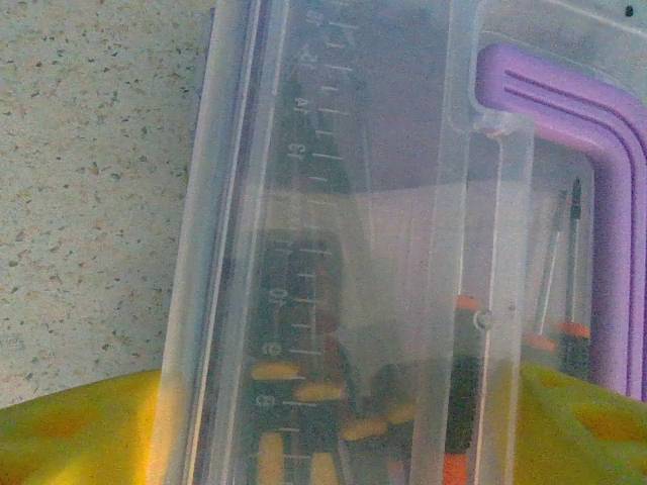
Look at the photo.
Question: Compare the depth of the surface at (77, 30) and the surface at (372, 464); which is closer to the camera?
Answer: surface at (372, 464)

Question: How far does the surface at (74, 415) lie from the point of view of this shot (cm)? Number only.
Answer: 7.1

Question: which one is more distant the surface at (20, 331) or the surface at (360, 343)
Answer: surface at (20, 331)

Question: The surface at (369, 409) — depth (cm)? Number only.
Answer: 7.8

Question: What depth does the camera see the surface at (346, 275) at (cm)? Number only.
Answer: 7.7

